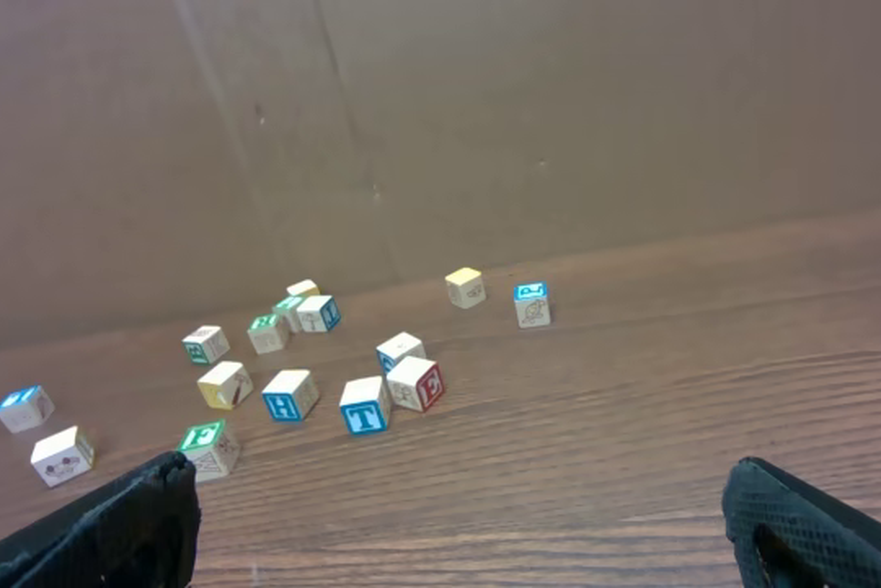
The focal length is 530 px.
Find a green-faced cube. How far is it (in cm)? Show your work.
Location: (208, 446)
Opposite edges: (197, 427), (224, 473)
Span in the image = sqrt((224 - 197)^2 + (473 - 427)^2) = 53 px
Real span ≈ 4.1 cm
Distance from the camera = focal length * real span / span in the image = 530 * 4.1 / 53 = 41.0 cm
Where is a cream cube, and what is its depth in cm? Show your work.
Location: (62, 454)
Opposite edges: (52, 434), (72, 477)
Span in the image = sqrt((72 - 52)^2 + (477 - 434)^2) = 47 px
Real span ≈ 3.9 cm
Distance from the camera = focal length * real span / span in the image = 530 * 3.9 / 47 = 44.0 cm
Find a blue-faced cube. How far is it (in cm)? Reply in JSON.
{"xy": [26, 407], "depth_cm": 51.5}
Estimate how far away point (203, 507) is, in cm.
37.0
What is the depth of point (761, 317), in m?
0.435
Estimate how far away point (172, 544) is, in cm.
8.5
